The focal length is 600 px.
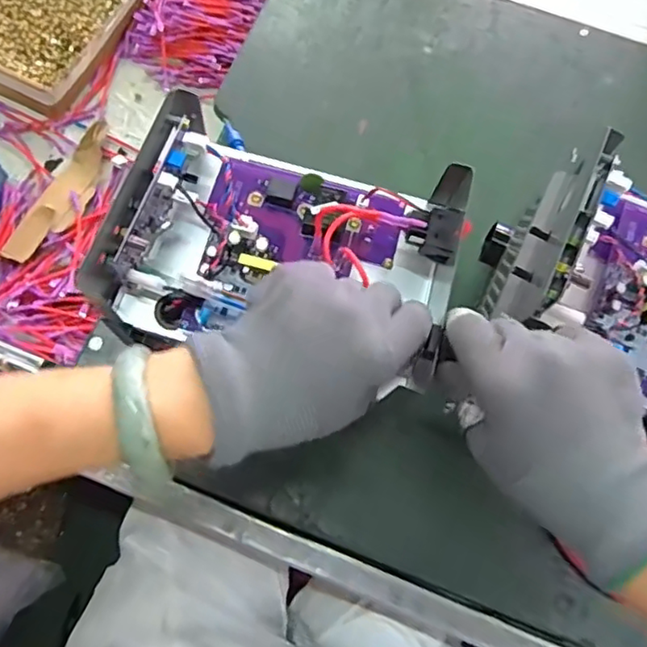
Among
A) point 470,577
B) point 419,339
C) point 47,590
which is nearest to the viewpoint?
point 419,339

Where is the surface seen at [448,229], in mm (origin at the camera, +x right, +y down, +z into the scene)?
(77, -60, 374)

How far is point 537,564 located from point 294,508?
0.642 ft

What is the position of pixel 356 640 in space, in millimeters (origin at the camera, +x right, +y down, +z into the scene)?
(29, 296, 616)

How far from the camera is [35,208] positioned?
0.63 m

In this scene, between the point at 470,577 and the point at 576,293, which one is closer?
the point at 576,293

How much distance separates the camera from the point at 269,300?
0.32 meters

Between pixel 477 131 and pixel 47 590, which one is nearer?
pixel 477 131

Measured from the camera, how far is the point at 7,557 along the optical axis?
115.4 centimetres

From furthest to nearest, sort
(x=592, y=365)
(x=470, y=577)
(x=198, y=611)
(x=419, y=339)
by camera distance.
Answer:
(x=198, y=611), (x=470, y=577), (x=419, y=339), (x=592, y=365)

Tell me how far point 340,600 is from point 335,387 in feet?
1.35

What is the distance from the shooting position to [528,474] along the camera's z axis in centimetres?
29.9

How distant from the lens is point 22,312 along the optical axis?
0.59 metres

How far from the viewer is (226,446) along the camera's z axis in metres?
0.30

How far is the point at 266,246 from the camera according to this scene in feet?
1.29

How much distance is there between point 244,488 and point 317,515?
63 millimetres

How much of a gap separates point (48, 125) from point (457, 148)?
1.507ft

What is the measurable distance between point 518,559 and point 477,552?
0.102 ft

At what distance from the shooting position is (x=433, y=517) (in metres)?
0.51

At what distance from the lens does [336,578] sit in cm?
50.3

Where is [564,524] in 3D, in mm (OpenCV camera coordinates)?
(110, 90, 295)

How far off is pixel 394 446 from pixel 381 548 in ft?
0.26

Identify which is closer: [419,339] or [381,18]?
[419,339]
